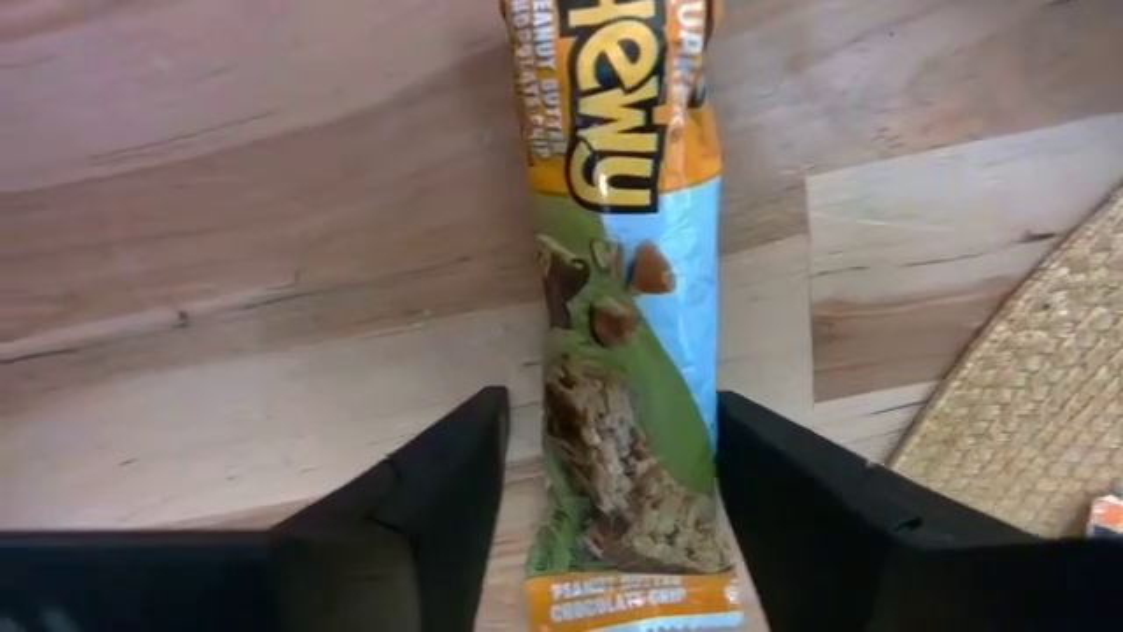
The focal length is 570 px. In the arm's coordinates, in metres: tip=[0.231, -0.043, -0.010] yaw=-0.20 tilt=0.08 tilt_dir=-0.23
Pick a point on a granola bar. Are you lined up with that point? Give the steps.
Granola bar: pixel (618, 209)
Going straight down, the gripper lands at: (618, 420)
Error right in the picture ≈ -0.006 m
Error up in the picture ≈ 0.044 m
Picture right, in the arm's axes = (cos(yaw), sin(yaw)) = (cos(-0.20), sin(-0.20)) = (0.980, -0.199)
Picture up, in the arm's axes = (-sin(yaw), cos(yaw)) = (0.199, 0.980)
Move = error right × picture right + error up × picture up = -0.006 × (0.980, -0.199) + 0.044 × (0.199, 0.980) = (0.003, 0.044) m
Goal = tip + move = (0.231, -0.043) + (0.003, 0.044) = (0.234, 0.001) m
Length of the move = √(0.003² + 0.044²) = 0.044 m
Lined up (within 0.02 m)? 0.044 ≥ 0.02, so no
